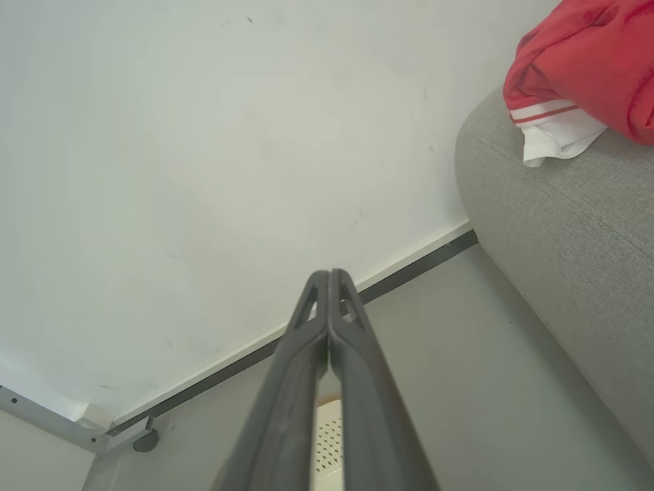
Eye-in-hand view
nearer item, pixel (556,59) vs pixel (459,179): Pixel (556,59).
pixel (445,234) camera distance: 709mm.
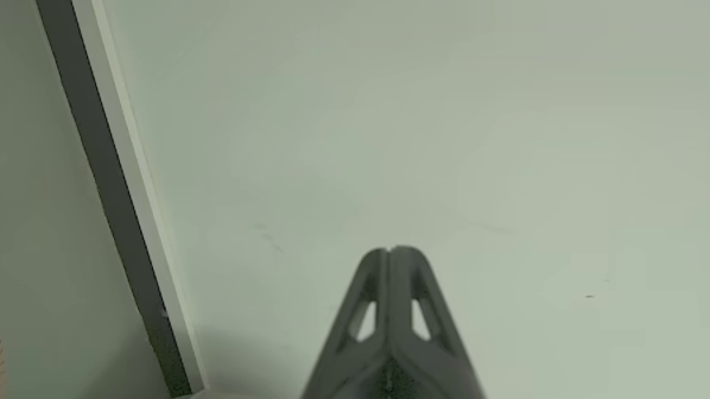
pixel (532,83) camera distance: 462mm.
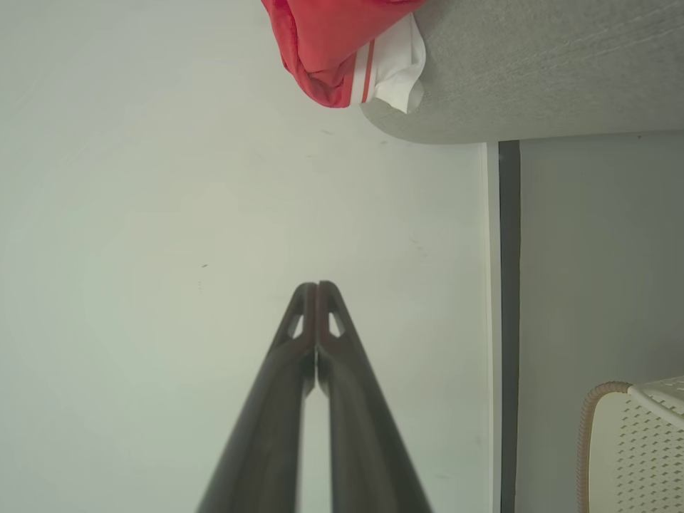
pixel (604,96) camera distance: 164mm.
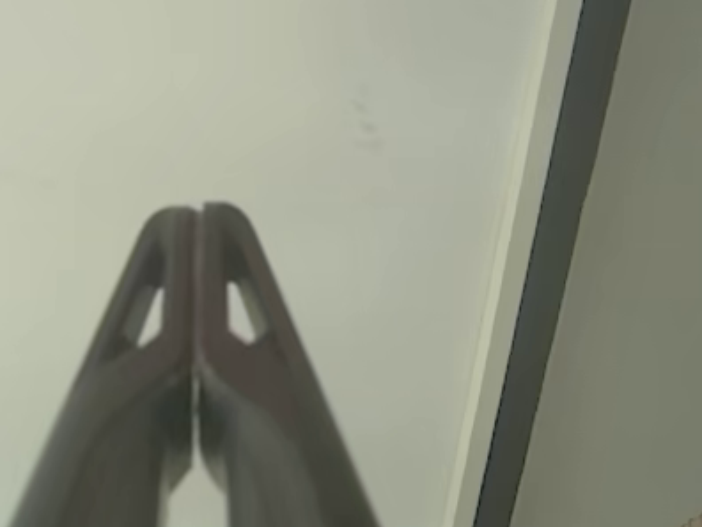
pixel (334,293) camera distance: 713mm.
